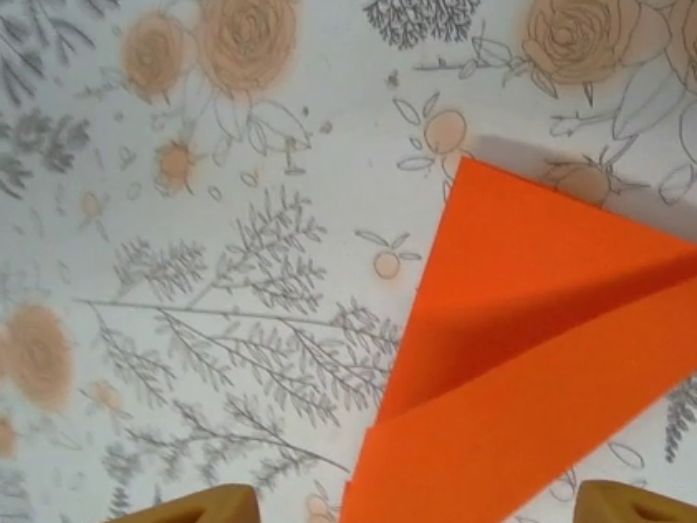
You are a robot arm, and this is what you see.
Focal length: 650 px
Of the spot at pixel column 247, row 330 and the paper plane seen at column 545, row 388, which has the smaller depth? Answer in JSON.

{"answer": "paper plane seen at column 545, row 388"}

Of the spot at pixel column 656, row 477 and the spot at pixel column 55, row 58, which has the smaller depth? Answer in JSON.

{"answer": "spot at pixel column 656, row 477"}

How distant is the spot at pixel column 298, row 229 from the paper plane seen at column 545, row 388? (in cm) Answer in JSON.

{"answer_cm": 9.1}

How far away does the spot at pixel column 361, row 350 sit from the point where this was shot? (in cm) Answer in JSON.

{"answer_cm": 20.2}

Q: distance between the spot at pixel column 361, row 350 and the spot at pixel column 313, row 398? (in cm) Answer in JSON.

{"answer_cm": 2.6}

